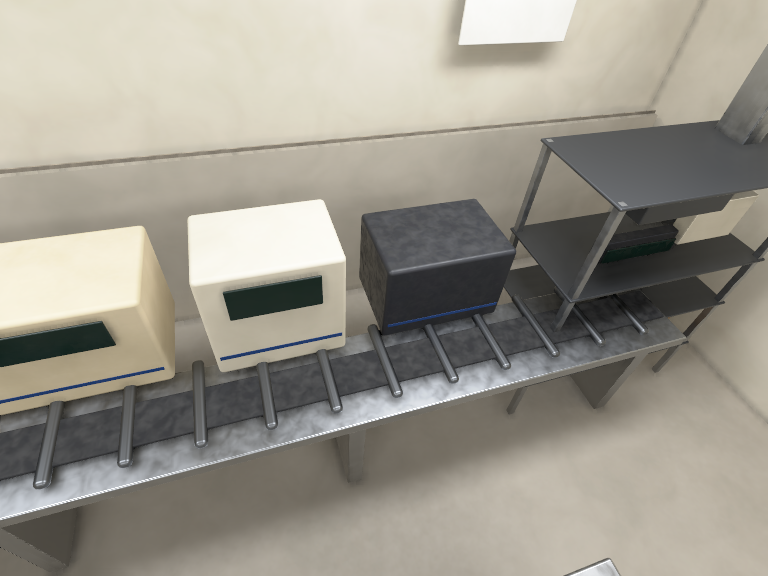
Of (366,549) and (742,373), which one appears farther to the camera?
(742,373)

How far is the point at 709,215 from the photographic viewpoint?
212.9 centimetres

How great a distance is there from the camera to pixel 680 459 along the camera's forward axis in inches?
102.46

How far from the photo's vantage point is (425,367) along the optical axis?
6.418 feet

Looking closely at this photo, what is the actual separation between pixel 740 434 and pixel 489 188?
2204 mm

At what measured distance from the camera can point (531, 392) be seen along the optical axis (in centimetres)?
285.4

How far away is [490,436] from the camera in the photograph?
8.607 feet

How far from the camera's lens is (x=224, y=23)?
6.708 feet

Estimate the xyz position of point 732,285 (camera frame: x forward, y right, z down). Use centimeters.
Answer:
(242.1, 190.6, -1.4)

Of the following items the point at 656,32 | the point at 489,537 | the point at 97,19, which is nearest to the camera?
the point at 97,19

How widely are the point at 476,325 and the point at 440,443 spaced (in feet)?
2.766

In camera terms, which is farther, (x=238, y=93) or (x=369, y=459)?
(x=369, y=459)

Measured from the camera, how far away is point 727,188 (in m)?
1.768

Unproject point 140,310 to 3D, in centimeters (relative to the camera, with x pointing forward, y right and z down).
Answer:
(153.9, -84.6, 7.8)

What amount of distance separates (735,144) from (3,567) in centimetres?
388.4

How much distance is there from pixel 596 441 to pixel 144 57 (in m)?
3.151

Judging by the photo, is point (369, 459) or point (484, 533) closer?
point (484, 533)

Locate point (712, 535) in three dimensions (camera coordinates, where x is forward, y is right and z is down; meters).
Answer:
(2.320, 1.721, 1.297)

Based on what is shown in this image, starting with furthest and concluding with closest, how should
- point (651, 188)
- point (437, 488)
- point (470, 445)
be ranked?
point (470, 445) → point (437, 488) → point (651, 188)

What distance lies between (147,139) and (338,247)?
1.376 meters

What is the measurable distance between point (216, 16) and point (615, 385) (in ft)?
9.364

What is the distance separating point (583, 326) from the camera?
7.179 feet

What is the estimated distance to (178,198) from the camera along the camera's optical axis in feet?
7.966
